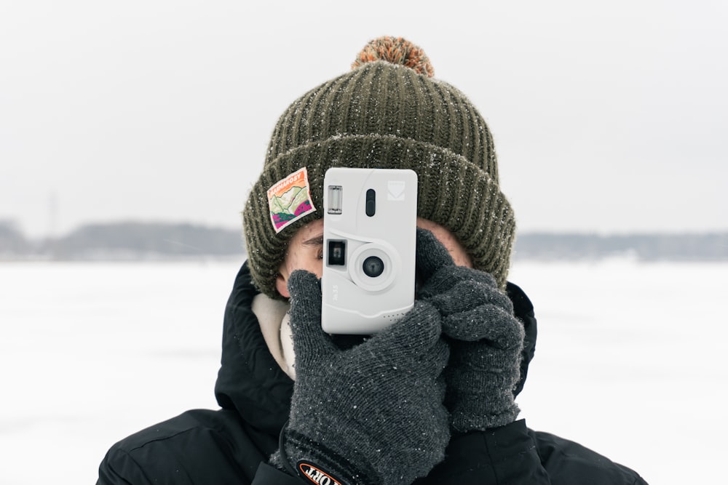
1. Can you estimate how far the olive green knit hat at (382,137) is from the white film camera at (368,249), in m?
They're about 0.132 meters apart.
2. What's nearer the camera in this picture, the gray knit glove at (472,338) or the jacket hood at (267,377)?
The gray knit glove is the nearer one.
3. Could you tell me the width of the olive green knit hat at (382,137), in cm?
It's about 22.8 centimeters across.
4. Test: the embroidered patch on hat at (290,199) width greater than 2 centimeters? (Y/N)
Y
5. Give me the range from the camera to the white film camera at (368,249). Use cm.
Approximately 71.7 centimeters.
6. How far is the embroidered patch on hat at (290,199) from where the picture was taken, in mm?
Roughly 810 millimeters from the viewpoint.
